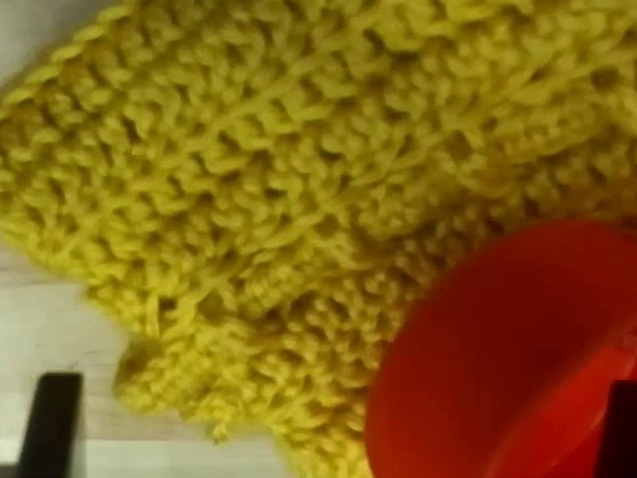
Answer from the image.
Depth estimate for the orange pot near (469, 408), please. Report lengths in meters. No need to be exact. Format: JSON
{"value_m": 0.16}
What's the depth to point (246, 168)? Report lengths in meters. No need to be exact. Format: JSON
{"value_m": 0.19}
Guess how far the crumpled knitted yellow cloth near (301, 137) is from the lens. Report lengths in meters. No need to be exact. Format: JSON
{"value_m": 0.18}
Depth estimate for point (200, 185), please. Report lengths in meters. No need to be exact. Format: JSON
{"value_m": 0.19}
